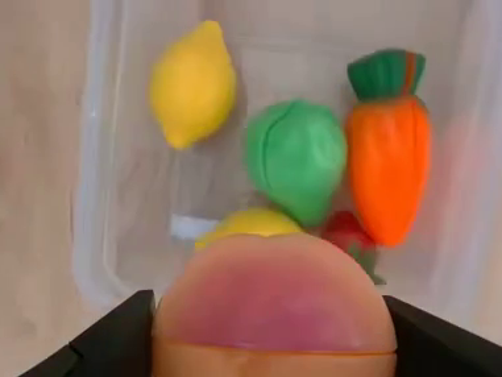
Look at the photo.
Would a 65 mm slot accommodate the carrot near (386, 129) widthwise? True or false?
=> True
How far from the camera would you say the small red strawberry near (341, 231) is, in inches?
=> Roughly 8.3 in
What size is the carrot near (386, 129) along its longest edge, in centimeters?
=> Roughly 6.8 cm
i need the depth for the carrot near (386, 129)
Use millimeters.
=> Roughly 193 mm
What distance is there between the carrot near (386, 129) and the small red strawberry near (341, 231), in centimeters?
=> Roughly 5.2 cm
